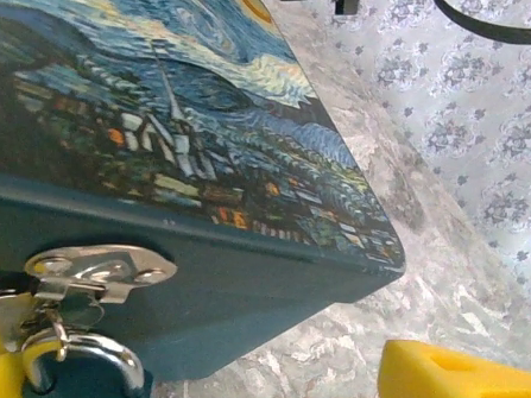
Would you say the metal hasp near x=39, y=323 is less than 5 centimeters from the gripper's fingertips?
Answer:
yes
